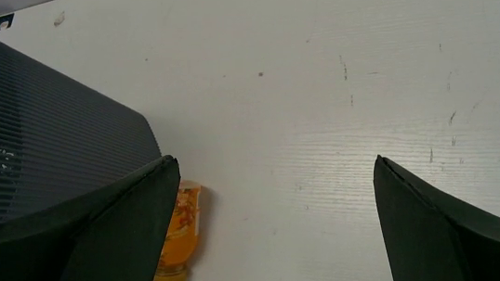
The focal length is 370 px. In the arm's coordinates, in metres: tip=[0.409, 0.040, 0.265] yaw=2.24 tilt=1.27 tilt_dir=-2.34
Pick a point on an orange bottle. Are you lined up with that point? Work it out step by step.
Orange bottle: pixel (177, 236)
Going straight down, the gripper lands at: (380, 221)
Gap right in the image: about -0.210 m
Gap up in the image: about -0.014 m
Image right, in the arm's axes = (cos(yaw), sin(yaw)) = (cos(2.24), sin(2.24)) = (-0.620, 0.784)
Image up, in the arm's axes = (-sin(yaw), cos(yaw)) = (-0.784, -0.620)
Move = gap right * image right + gap up * image up = -0.210 * (-0.620, 0.784) + (-0.014) * (-0.784, -0.620) = (0.141, -0.156) m
Goal = tip + move = (0.409, 0.040) + (0.141, -0.156) = (0.550, -0.116) m
Length of the move = sqrt(0.141^2 + (-0.156)^2) = 0.210 m
Lined up (within 0.02 m)? 0.210 >= 0.02, so no
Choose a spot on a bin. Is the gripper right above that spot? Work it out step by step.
Bin: pixel (59, 138)
Going straight down, the gripper lands at: (380, 221)
Gap right in the image: about -0.264 m
Gap up in the image: about 0.067 m
Image right, in the arm's axes = (cos(yaw), sin(yaw)) = (cos(2.24), sin(2.24)) = (-0.620, 0.784)
Image up, in the arm's axes = (-sin(yaw), cos(yaw)) = (-0.784, -0.620)
Move = gap right * image right + gap up * image up = -0.264 * (-0.620, 0.784) + 0.067 * (-0.784, -0.620) = (0.111, -0.249) m
Goal = tip + move = (0.409, 0.040) + (0.111, -0.249) = (0.520, -0.209) m
Length of the move = sqrt(0.111^2 + (-0.249)^2) = 0.273 m
Lined up (within 0.02 m)? 0.273 >= 0.02, so no
